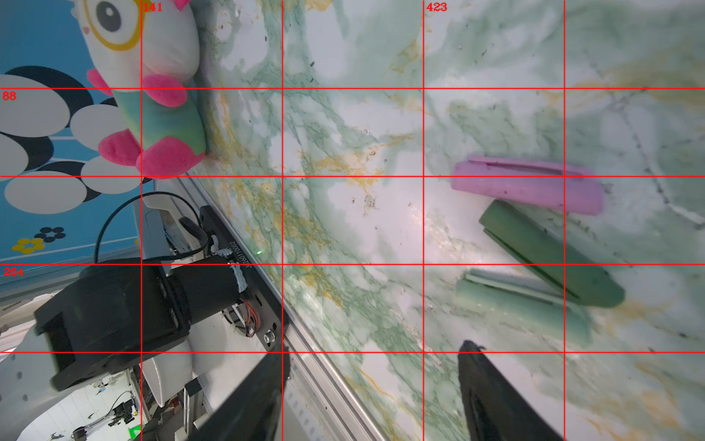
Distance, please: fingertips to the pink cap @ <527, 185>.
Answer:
~94 mm
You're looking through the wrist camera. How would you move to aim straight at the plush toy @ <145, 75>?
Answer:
left: 206 mm, then up: 94 mm
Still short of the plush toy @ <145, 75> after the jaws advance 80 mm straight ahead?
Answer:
yes
